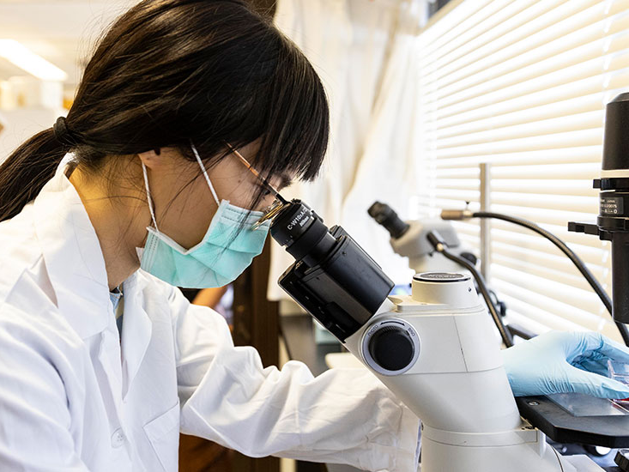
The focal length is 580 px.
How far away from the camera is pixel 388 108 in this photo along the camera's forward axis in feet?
7.30

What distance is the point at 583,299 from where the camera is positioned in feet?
4.21

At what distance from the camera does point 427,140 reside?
2342mm

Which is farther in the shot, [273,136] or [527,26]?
[527,26]

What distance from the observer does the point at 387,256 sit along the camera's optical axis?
2.23 m

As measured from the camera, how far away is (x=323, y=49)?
2.19 meters

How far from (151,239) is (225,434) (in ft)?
1.36

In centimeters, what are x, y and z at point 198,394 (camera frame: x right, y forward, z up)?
(-22, 111, -30)

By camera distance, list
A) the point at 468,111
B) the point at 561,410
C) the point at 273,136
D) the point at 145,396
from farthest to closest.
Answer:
the point at 468,111
the point at 145,396
the point at 273,136
the point at 561,410

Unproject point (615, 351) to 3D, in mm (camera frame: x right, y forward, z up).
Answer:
(444, 859, -170)

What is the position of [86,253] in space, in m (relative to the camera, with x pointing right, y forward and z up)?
(-0.34, 0.87, -0.03)

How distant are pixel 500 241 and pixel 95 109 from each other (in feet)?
4.09

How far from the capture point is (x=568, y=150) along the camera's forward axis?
1.32 m

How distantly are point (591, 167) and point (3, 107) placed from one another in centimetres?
260

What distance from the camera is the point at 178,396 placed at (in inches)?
44.5

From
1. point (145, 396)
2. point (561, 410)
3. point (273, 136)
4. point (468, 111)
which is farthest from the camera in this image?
point (468, 111)

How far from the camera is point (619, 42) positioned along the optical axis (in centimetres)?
114

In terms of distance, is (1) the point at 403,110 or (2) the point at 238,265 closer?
(2) the point at 238,265

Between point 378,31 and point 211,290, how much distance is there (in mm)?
1496

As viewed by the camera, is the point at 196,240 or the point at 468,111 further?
the point at 468,111

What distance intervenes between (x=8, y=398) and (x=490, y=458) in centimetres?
57

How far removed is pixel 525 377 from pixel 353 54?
1.74 m

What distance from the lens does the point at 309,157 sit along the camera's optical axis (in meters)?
0.93
